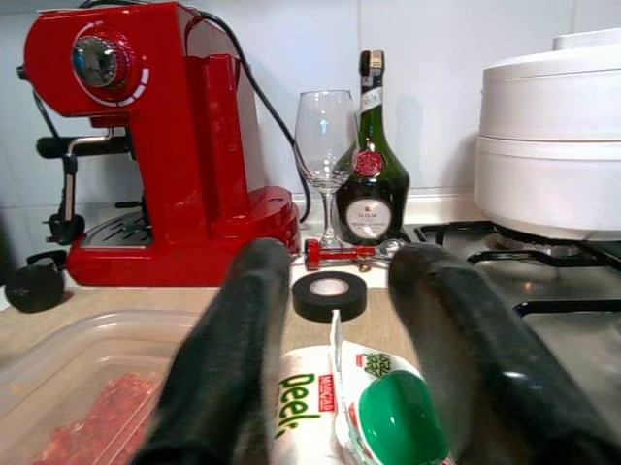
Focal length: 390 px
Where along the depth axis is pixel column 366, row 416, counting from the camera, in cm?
9.8
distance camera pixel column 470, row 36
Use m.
0.525
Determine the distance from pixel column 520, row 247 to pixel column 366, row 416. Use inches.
15.3
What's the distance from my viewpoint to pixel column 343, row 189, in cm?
47.9
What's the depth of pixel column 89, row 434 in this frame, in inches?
7.4
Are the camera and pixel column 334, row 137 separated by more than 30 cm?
yes
